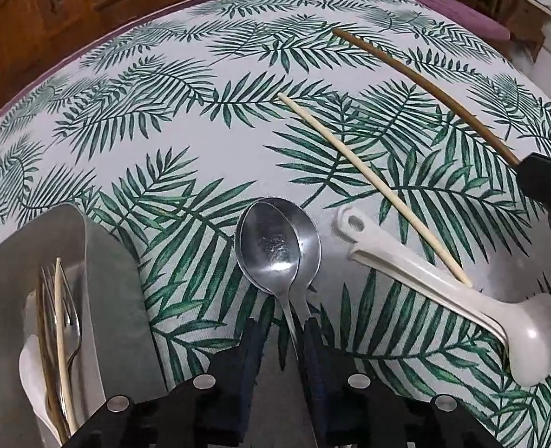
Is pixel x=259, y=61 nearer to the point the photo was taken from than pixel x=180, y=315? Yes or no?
no
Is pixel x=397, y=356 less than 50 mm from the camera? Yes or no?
no
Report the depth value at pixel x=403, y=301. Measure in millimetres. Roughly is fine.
134 mm
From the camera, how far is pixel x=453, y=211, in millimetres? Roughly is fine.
157 mm
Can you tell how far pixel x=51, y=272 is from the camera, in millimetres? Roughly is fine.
144 mm
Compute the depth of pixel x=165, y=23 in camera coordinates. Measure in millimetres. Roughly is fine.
376 mm
